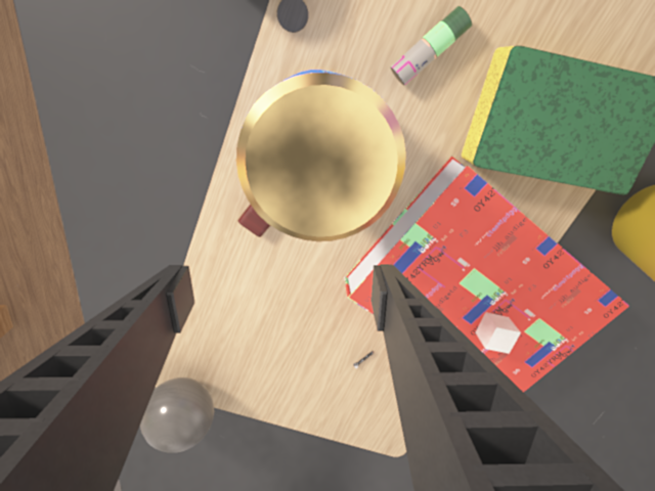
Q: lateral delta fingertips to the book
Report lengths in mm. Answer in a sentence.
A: Compared with the fingertips, the book sits off to the side by 132mm to the right.
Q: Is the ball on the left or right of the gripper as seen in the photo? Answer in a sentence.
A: For alignment with the ball, the direction of travel is left.
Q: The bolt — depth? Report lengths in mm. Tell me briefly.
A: The camera's distance to the bolt comes out to 341mm.
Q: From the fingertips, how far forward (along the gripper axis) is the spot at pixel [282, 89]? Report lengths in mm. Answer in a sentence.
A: For the fingertips to be even with the spot at pixel [282, 89], the arm must advance 49mm.
